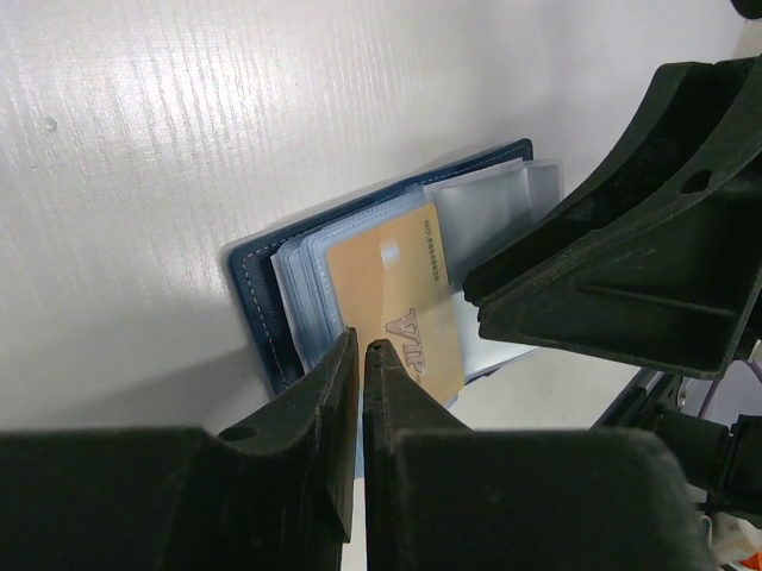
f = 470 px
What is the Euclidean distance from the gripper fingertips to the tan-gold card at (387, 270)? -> 0.031 meters
